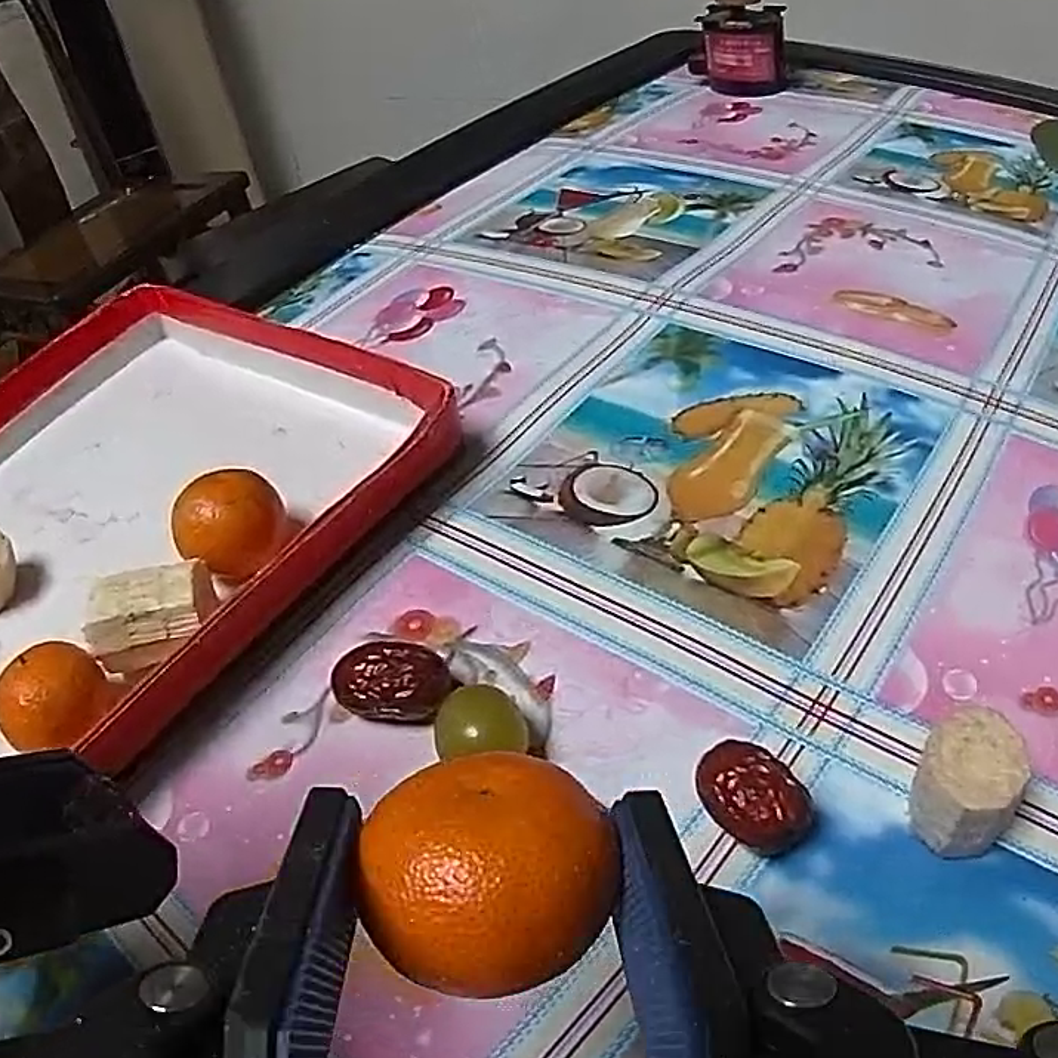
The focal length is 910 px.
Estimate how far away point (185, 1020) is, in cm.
7.4
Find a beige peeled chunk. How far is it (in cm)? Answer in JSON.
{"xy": [968, 789], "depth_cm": 17.2}
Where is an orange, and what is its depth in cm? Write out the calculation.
Position in the image: (483, 861)
Opposite edges: (357, 875), (617, 875)
Span in pixels = 617 - 357 = 260 px
True span ≈ 3.2 cm
Depth = focal length * true span / span in pixels = 910 * 3.2 / 260 = 11.2 cm
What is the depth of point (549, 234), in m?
0.44
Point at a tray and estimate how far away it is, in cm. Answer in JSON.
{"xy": [162, 388], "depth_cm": 38.5}
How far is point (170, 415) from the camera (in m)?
0.37
